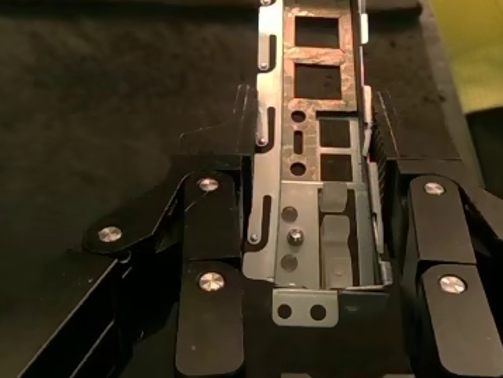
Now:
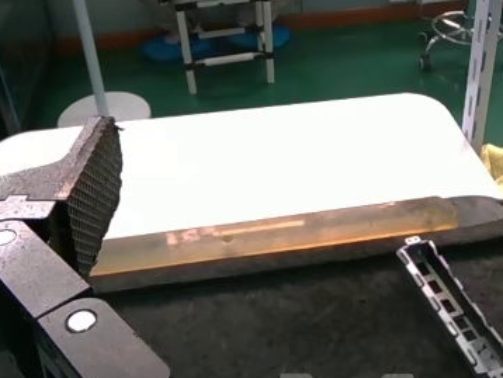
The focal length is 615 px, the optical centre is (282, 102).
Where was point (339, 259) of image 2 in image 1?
[164, 2]
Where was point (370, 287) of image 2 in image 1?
[191, 41]
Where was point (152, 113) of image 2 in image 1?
out of view
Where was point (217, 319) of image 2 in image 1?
out of view
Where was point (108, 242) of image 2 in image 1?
out of view
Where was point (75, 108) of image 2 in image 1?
out of view
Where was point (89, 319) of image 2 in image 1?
on the gripper
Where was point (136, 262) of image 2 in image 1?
out of view
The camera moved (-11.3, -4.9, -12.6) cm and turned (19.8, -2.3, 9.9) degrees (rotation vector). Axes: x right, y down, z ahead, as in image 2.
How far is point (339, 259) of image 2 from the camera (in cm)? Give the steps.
Match in image 1: (164, 2)
Lens distortion: small
Corrected for the turn = (164, 2) rotated by (-19.8, 2.3, -9.9) degrees = (192, 236)
Shift in x = 192 − 339 = -147 px
Pixels from centre = 192 − 282 = -90 px
Depth = (focal length × move right − pixels from centre × move ahead) ÷ shift = (615 × (-11.3) − (-90) × (-12.6)) ÷ (-147) = (-6949.5 − 1134) ÷ (-147) = -8083.5 ÷ (-147) = 55.0 cm
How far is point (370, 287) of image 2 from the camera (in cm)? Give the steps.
Match in image 1: (191, 41)
Lens distortion: small
Corrected for the turn = (191, 41) rotated by (-19.8, 2.3, -9.9) degrees = (223, 271)
Shift in x = 223 − 370 = -147 px
Pixels from centre = 223 − 282 = -59 px
Depth = (focal length × move right − pixels from centre × move ahead) ÷ shift = (615 × (-11.3) − (-59) × (-12.6)) ÷ (-147) = (-6949.5 − 743.4) ÷ (-147) = -7692.9 ÷ (-147) = 52.3 cm
